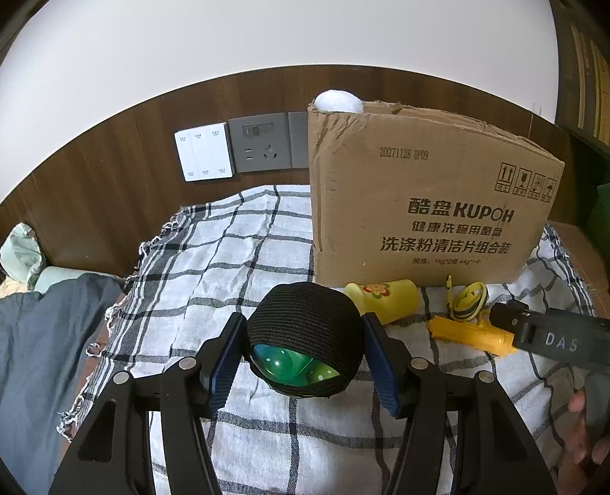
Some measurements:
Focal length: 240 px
Operator: How far is the spot at (389, 224) from where the picture was taken? Tell me briefly.
Robot: The camera is 6.7 inches from the spot at (389, 224).
Operator: What distance is the spot at (111, 192) from the camera at? Tell me briefly.
Robot: About 15.1 inches.
Operator: Which one is less deep in the scene, the spot at (143, 98) or the spot at (282, 386)? Tell me briefly.
Robot: That's the spot at (282, 386).
